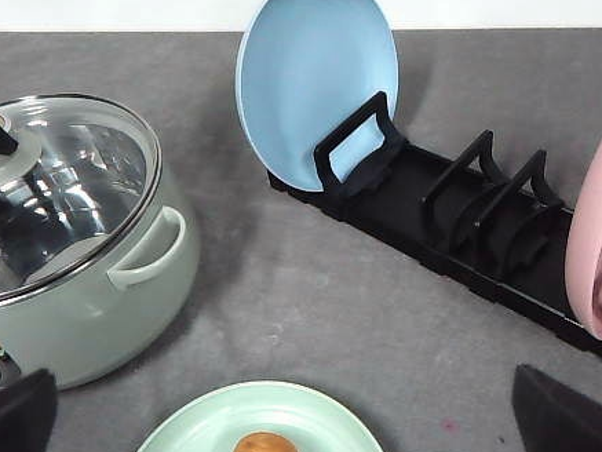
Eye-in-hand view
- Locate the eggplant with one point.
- The camera can't see the eggplant from here.
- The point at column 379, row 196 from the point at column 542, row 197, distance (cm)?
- The straight-line distance between the point at column 379, row 196 and the point at column 542, row 197 is 14.8 centimetres.
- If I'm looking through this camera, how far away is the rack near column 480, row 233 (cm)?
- In this image, the depth of the rack near column 480, row 233 is roughly 50.1 centimetres.
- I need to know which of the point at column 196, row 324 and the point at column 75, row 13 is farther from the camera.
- Of the point at column 196, row 324 and the point at column 75, row 13, the one with the larger depth is the point at column 75, row 13.
